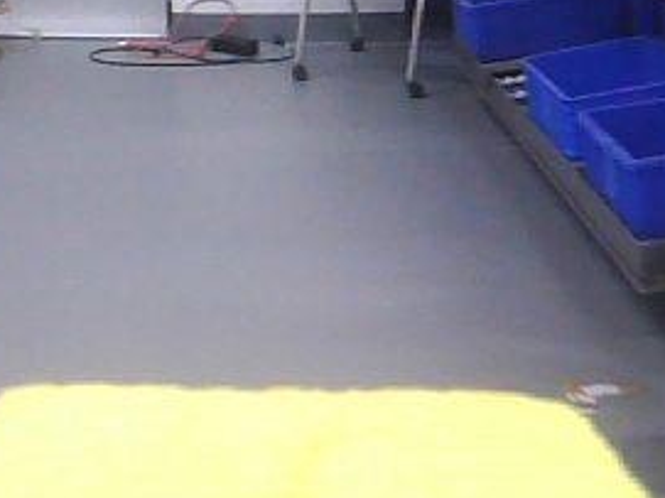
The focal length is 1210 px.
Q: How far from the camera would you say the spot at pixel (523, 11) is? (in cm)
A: Maybe 363.7 cm.
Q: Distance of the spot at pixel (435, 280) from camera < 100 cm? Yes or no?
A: No.
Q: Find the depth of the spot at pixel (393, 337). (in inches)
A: It's roughly 92.5 in from the lens.
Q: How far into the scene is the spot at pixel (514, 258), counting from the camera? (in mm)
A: Roughly 2727 mm.
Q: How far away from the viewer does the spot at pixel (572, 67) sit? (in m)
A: It's 3.034 m away.
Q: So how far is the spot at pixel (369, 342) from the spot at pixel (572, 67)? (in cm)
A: roughly 107.9 cm
